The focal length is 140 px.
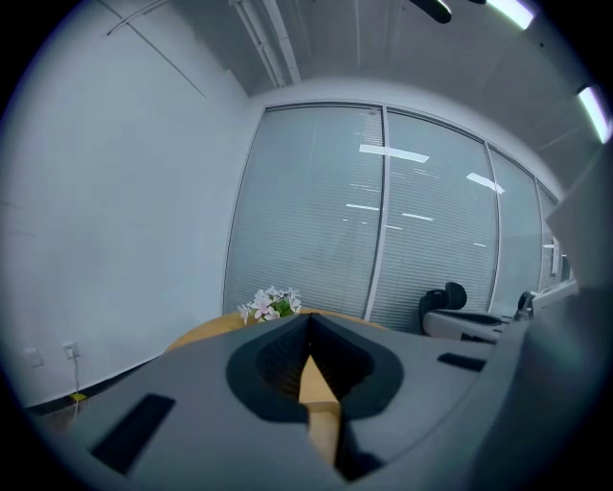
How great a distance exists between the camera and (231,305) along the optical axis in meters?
0.998

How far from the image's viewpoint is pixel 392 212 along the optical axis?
806mm

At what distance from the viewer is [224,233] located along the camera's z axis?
1003 mm

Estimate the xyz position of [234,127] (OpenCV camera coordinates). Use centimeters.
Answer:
(-56.5, -92.5, 85.8)

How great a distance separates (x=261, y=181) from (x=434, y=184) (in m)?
1.199

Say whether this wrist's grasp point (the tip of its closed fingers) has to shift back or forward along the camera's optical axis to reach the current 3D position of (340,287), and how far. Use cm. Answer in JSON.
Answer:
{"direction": "forward", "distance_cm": 75.1}

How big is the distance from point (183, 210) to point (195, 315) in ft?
2.466

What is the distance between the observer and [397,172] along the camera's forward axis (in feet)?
2.607

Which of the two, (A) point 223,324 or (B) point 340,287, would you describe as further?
(B) point 340,287

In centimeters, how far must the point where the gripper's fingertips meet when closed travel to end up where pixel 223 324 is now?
63.1

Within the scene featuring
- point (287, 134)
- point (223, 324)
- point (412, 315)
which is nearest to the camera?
point (223, 324)

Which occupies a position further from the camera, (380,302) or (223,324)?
(380,302)

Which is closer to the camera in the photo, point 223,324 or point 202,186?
point 223,324

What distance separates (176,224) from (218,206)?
32.2 centimetres

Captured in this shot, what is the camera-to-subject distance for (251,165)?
0.968 m

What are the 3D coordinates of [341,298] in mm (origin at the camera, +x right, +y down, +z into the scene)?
(214, 327, 860)

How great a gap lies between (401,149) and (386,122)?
25.5 cm

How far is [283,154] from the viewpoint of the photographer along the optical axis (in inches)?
36.44

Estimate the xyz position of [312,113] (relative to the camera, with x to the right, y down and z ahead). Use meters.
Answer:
(0.043, -1.037, 0.891)

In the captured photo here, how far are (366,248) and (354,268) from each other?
14.1cm

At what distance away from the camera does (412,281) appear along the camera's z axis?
2.557ft

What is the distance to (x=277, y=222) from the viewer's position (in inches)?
36.58

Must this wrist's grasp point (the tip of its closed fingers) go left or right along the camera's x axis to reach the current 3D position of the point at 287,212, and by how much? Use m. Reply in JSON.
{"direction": "left", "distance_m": 0.134}

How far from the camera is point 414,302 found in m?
0.772

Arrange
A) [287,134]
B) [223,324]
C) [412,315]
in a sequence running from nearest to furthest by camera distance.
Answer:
[223,324] < [412,315] < [287,134]

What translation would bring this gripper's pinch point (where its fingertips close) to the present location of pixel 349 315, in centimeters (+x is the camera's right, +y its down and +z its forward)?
(25.8, 38.4, 74.0)

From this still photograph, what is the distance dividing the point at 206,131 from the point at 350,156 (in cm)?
100.2
